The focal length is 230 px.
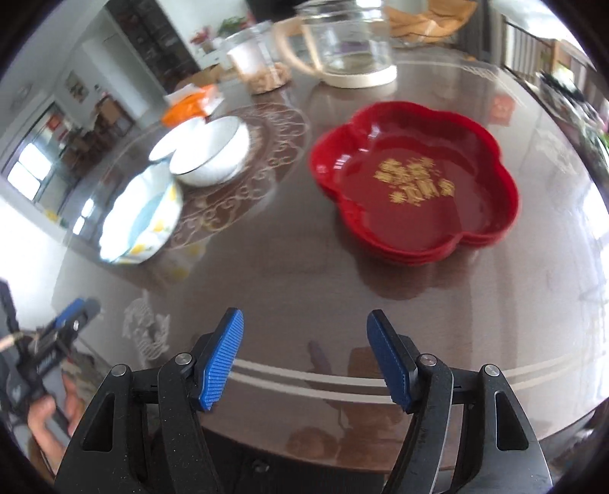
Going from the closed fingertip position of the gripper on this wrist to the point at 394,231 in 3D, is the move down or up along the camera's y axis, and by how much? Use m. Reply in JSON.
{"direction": "up", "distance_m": 0.052}

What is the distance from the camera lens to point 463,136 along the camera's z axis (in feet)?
0.559

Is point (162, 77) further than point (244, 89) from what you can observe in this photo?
Yes

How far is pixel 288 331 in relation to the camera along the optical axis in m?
0.187

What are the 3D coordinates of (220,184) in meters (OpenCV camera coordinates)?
(-0.112, -0.093, 0.303)

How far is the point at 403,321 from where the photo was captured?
0.163m

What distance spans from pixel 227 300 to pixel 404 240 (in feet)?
0.553

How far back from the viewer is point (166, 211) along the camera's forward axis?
0.257m

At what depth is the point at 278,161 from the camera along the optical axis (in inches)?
11.28

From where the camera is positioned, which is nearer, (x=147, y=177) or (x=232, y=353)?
(x=232, y=353)

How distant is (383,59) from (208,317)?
462 mm

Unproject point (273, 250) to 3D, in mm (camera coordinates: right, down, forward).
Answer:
(-27, -1, 227)

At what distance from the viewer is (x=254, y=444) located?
5.82 inches

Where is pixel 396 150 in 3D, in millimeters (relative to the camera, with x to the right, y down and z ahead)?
(97, -102, 209)

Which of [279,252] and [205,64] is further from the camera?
[205,64]

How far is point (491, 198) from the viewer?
14.7 centimetres

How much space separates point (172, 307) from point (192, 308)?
0.034 m

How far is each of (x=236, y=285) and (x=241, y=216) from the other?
0.277 ft

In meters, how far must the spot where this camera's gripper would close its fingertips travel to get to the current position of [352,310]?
0.064

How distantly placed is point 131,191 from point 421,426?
0.456m

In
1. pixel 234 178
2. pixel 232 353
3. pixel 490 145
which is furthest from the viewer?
pixel 234 178

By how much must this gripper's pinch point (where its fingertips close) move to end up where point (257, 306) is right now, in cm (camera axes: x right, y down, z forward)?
(-4.1, 1.3, 7.7)

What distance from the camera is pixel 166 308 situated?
23.8 cm

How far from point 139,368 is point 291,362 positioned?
0.202 metres

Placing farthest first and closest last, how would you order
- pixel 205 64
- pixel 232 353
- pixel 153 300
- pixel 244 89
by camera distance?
pixel 205 64, pixel 244 89, pixel 153 300, pixel 232 353

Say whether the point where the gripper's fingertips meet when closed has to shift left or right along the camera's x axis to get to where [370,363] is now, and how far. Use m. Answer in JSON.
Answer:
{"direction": "right", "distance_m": 0.050}

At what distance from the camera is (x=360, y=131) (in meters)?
0.207
